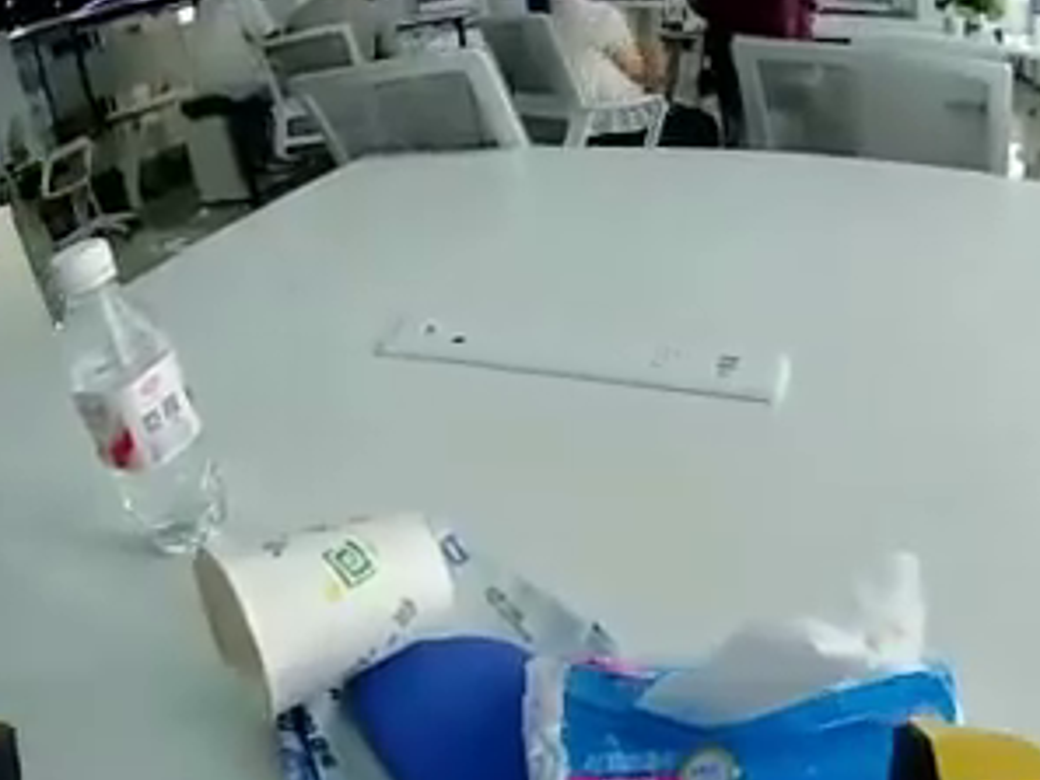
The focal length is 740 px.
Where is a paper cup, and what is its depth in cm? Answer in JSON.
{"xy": [309, 603], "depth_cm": 25.0}
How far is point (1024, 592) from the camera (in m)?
0.259
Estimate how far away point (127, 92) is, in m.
4.833
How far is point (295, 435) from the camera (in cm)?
49.1
